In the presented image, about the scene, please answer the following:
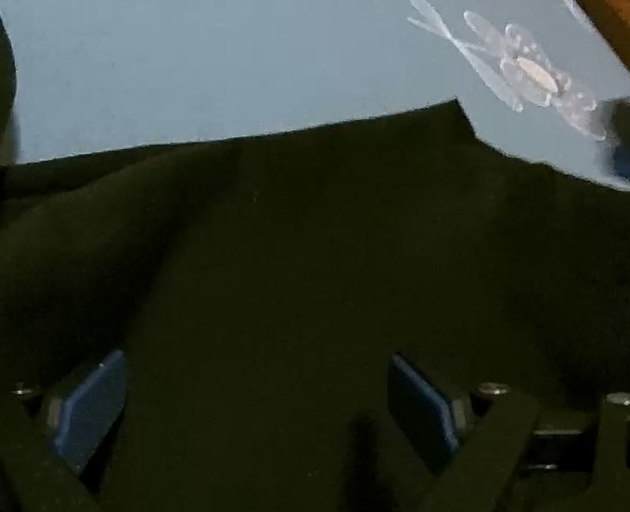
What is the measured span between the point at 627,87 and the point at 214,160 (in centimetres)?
63.3

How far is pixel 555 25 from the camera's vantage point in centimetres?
62.6

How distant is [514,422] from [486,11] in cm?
51.3

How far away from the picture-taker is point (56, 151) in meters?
0.20

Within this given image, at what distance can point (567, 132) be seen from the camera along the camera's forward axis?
1.499ft

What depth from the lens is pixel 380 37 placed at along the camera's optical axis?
37.0cm

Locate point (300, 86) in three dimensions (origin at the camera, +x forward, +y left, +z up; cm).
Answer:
(29.4, 0.7, 8.5)

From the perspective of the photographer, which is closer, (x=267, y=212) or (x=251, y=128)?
(x=267, y=212)

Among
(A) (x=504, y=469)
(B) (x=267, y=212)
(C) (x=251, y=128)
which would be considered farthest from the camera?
(C) (x=251, y=128)

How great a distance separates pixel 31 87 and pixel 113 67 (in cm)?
4.0

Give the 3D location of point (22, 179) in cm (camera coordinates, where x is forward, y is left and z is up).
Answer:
(15.6, 8.3, 2.1)

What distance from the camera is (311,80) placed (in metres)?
0.30

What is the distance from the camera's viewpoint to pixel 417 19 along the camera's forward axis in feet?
1.38

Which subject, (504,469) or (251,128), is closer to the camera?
(504,469)

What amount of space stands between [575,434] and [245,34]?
26.1 centimetres

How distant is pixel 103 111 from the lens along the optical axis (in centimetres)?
21.9

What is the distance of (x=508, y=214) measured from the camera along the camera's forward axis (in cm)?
29.2

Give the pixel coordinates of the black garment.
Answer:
(345, 286)
